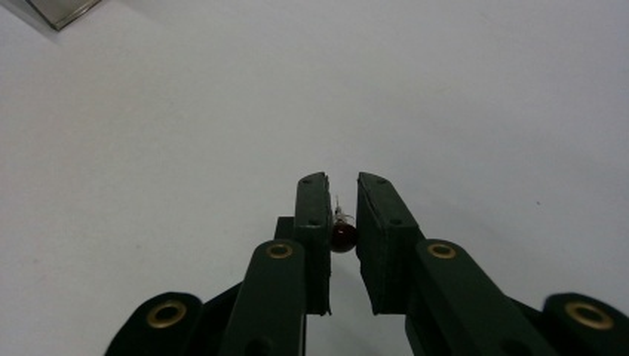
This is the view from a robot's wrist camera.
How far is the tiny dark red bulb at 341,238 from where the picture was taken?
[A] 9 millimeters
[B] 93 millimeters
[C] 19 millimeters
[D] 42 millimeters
B
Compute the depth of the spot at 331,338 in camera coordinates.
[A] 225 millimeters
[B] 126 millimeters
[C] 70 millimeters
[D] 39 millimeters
B
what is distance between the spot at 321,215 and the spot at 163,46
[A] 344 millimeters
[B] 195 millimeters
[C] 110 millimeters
B
